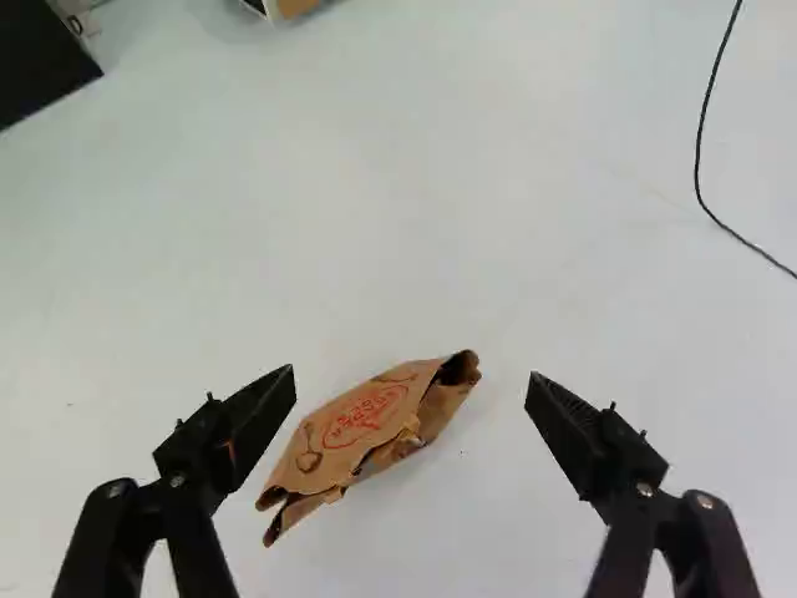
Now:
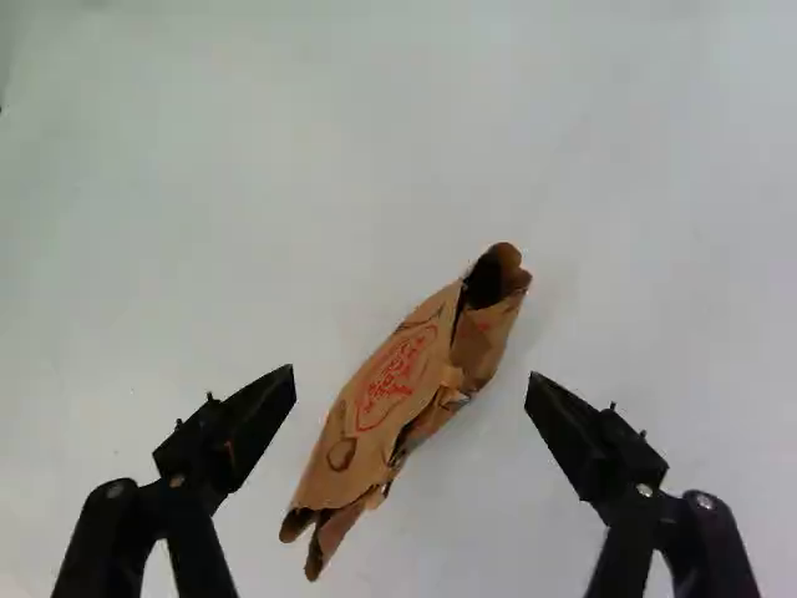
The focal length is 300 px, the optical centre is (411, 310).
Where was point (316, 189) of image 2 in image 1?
[348, 250]
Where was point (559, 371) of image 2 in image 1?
[484, 457]
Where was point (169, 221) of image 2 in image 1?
[218, 224]
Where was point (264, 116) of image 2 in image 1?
[329, 182]
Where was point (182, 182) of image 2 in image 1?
[242, 200]
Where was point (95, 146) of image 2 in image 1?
[179, 140]
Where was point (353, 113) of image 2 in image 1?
[396, 208]
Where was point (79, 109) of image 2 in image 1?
[177, 105]
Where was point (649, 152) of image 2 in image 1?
[590, 316]
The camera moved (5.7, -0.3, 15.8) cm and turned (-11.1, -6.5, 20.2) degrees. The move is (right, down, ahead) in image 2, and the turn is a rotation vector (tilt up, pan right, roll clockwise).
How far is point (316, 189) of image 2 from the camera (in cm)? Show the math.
Same point in image 1: (348, 250)
Lens distortion: small
Corrected for the turn = (348, 250) rotated by (11.1, 6.5, -20.2) degrees = (352, 211)
Shift in x = 352 - 316 = 36 px
Pixels from centre = 352 - 411 = -59 px
Depth = (focal length × move right - pixels from centre × move ahead) / shift = (300 × 5.7 - (-59) × 15.8) / 36 = (1710 - (-932.2)) / 36 = 2642.2 / 36 = 73.4 cm
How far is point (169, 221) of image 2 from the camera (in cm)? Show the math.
Same point in image 1: (218, 224)
Lens distortion: small
Corrected for the turn = (218, 224) rotated by (11.1, 6.5, -20.2) degrees = (227, 234)
Shift in x = 227 - 169 = 58 px
Pixels from centre = 227 - 411 = -184 px
Depth = (focal length × move right - pixels from centre × move ahead) / shift = (300 × 5.7 - (-184) × 15.8) / 58 = (1710 - (-2907.2)) / 58 = 4617.2 / 58 = 79.6 cm
